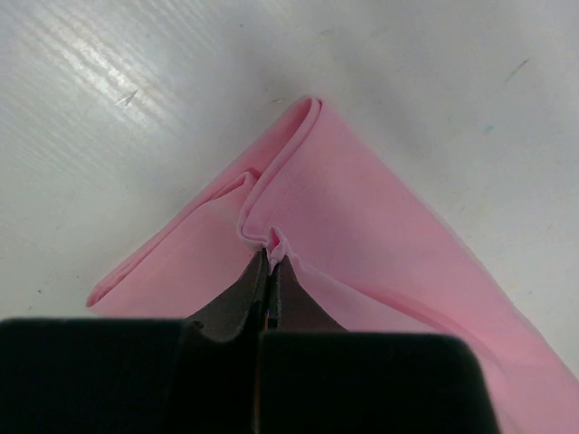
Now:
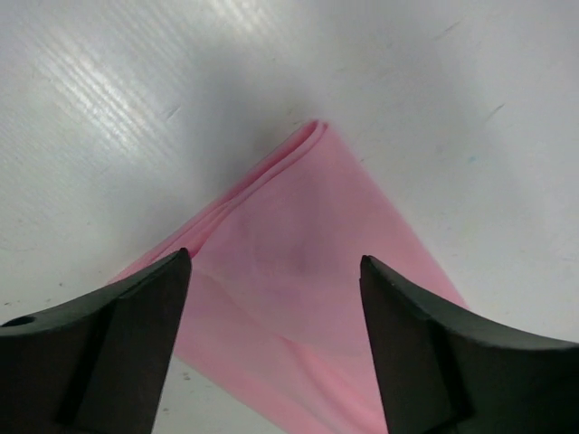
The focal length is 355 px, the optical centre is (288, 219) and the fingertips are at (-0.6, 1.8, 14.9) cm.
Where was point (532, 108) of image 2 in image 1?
[564, 60]
